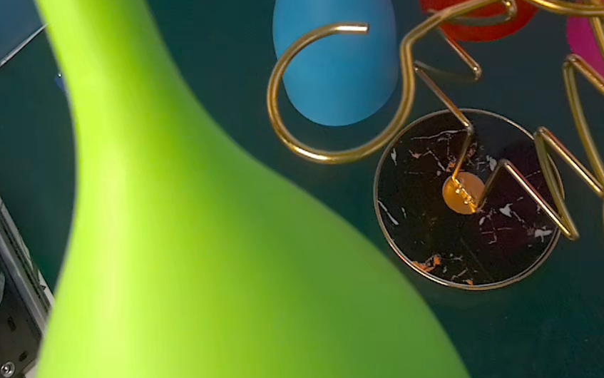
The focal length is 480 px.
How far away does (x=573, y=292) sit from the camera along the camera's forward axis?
1.361ft

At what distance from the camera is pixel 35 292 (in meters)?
0.50

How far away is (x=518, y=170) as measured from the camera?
43.2 cm

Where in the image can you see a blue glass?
(334,53)

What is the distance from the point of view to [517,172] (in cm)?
43.0

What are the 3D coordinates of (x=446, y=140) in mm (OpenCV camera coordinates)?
(131, -44, 453)

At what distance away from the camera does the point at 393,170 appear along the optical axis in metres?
0.45

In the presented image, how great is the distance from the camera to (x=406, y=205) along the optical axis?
0.44 m

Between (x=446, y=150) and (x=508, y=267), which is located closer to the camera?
(x=508, y=267)

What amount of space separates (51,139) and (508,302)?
50.8 centimetres

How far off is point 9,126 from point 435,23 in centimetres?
57.5

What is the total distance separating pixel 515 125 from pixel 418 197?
10.8cm

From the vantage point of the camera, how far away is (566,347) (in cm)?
40.3

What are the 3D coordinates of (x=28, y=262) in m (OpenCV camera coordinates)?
(-0.299, 0.074, 0.507)

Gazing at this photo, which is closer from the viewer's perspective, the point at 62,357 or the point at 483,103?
the point at 62,357

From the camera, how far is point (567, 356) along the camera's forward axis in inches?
15.81

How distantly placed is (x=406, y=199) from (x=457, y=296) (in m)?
0.09

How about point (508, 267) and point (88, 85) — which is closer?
point (88, 85)
